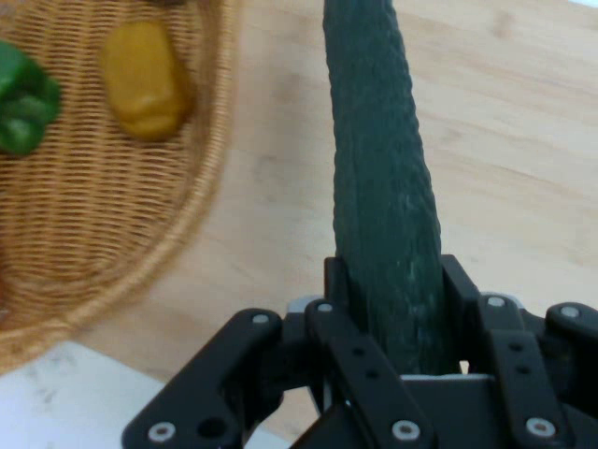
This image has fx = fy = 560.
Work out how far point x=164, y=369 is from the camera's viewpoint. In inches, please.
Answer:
About 15 inches.
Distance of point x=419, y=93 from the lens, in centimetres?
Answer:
About 42 centimetres.
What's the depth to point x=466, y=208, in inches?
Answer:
About 15 inches.
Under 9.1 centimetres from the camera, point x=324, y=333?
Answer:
No.
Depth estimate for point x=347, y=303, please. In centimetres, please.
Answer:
About 16 centimetres.
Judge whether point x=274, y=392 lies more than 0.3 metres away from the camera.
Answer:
No.
